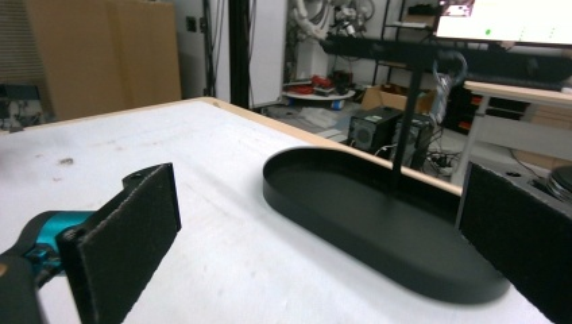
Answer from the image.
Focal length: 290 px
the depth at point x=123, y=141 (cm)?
Approx. 51.0cm.
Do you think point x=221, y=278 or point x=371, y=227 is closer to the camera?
Point x=221, y=278.
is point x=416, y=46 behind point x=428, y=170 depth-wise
No.
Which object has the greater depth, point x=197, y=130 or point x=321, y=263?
Point x=197, y=130.
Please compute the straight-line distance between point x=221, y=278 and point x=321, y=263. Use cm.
Approx. 9.4cm.
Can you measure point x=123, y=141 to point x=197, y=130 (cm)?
Approx. 13.0cm.
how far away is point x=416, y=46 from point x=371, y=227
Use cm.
Approx. 20.0cm.
